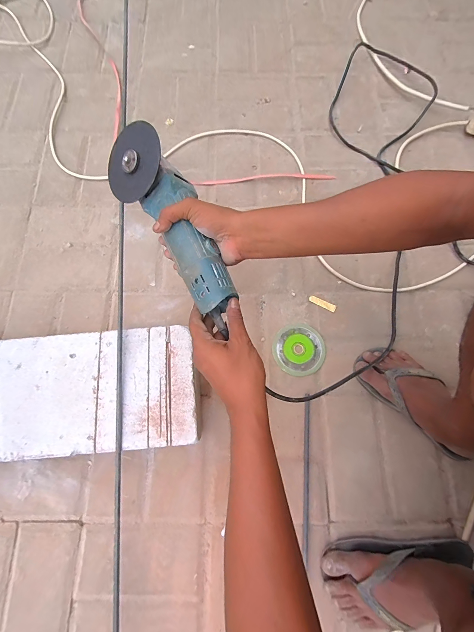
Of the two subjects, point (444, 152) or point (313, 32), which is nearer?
point (444, 152)

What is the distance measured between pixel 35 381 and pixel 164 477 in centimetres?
27.6

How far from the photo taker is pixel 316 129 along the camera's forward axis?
708mm

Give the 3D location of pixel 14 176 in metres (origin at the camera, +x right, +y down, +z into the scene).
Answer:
(-0.539, -0.340, 0.661)

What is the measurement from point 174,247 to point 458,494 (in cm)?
63.9

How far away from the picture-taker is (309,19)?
82.2cm

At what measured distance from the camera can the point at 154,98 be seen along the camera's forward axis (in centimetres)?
72.8

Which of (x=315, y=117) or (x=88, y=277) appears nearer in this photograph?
(x=88, y=277)

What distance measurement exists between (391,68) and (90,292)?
3.231ft

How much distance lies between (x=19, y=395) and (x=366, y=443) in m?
0.614

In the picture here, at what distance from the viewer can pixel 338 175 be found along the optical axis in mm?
666

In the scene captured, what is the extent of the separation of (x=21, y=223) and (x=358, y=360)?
2.613 feet

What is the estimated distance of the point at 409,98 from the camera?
71.9cm

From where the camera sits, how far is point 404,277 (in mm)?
607

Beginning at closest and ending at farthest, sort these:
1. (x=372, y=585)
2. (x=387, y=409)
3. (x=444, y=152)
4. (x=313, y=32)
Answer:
(x=372, y=585)
(x=387, y=409)
(x=444, y=152)
(x=313, y=32)

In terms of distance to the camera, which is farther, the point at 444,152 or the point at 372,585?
the point at 444,152

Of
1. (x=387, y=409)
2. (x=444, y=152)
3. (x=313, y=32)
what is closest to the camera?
(x=387, y=409)

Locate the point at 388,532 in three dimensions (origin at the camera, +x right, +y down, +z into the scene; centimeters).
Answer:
(25.8, 36.7, 47.0)

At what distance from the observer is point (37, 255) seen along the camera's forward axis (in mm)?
604

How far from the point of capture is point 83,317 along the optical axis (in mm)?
570

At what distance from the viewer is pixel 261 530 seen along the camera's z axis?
212mm

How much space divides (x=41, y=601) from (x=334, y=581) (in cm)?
47.2

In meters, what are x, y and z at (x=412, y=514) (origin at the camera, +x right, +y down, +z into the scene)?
(0.307, 0.349, 0.486)
